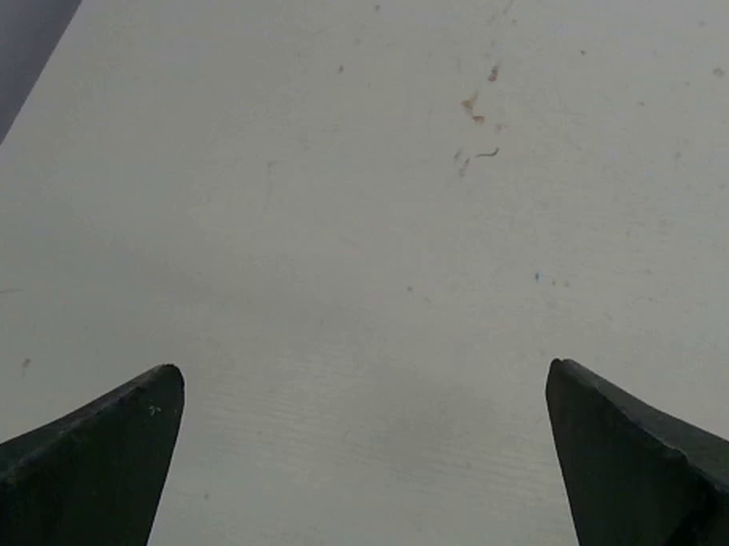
[INFO] the spot at (473,206) z-depth: 39.5 centimeters
[INFO] true distance the spot at (225,346) to the spot at (669,537): 30.4 centimeters
[INFO] the spot at (718,0) z distance from camera: 46.3 centimeters
[INFO] 3D dist the spot at (718,0) to the spot at (230,457): 48.4 centimeters
